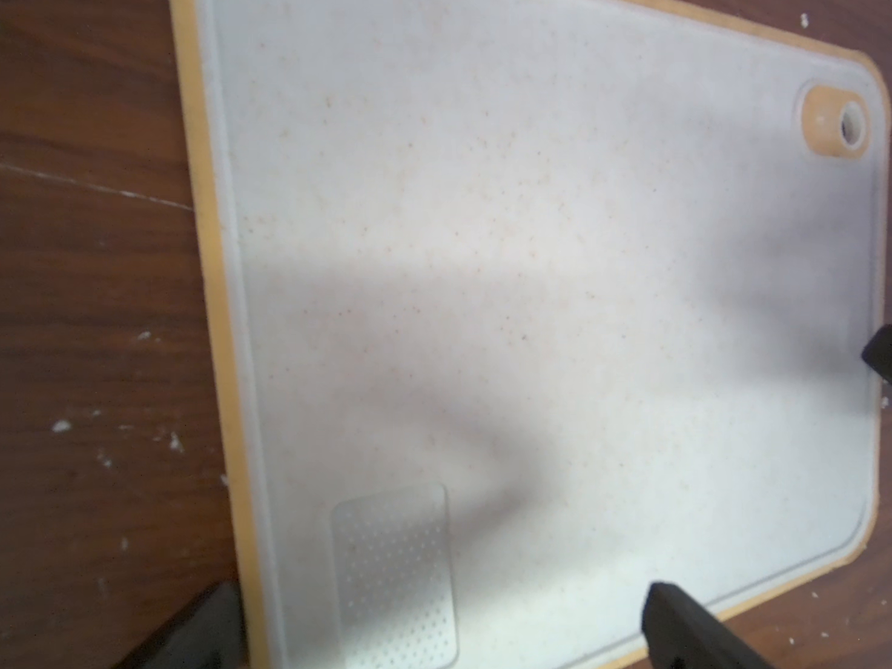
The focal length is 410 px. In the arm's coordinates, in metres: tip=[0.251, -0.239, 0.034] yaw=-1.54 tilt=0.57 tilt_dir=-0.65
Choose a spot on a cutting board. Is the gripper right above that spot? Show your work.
Cutting board: pixel (540, 183)
Where the gripper would land: (421, 549)
Error right in the picture ≈ 0.035 m
Error up in the picture ≈ 0.093 m
Picture right, in the arm's axes = (cos(yaw), sin(yaw)) = (cos(-1.54), sin(-1.54)) = (0.031, -1.000)
Picture up, in the arm's axes = (-sin(yaw), cos(yaw)) = (1.000, 0.031)
Move = error right × picture right + error up × picture up = 0.035 × (0.031, -1.000) + 0.093 × (1.000, 0.031) = (0.094, -0.032) m
Target = tip + move = (0.251, -0.239) + (0.094, -0.032) = (0.345, -0.271) m
Distance to move = √(0.094² + (-0.032)²) = 0.099 m
Lined up (within 0.02 m)? 0.099 ≥ 0.02, so no
